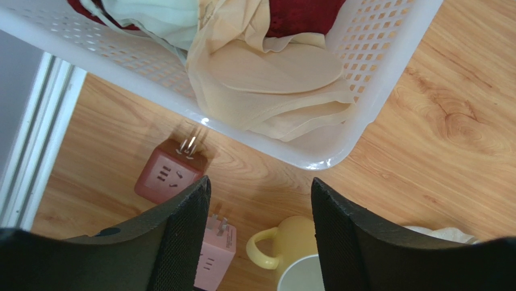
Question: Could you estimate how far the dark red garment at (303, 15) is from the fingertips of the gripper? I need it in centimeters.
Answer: Close to 19.7 centimeters.

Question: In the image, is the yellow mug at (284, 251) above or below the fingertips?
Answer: The yellow mug at (284, 251) appears below the fingertips in the image.

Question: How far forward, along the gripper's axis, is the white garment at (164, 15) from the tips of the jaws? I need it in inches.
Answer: About 6.0 inches along the axis.

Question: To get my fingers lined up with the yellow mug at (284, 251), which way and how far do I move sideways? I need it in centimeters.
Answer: 2.5 centimeters to the right, approximately.

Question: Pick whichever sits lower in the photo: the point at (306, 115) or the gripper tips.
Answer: The gripper tips are lower in the photo.

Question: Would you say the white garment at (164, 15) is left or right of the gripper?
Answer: Left!

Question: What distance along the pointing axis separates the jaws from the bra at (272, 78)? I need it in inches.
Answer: I'd say 4.3 inches.

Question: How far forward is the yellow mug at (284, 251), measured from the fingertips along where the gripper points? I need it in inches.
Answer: 0.5 inches in the pointing direction.

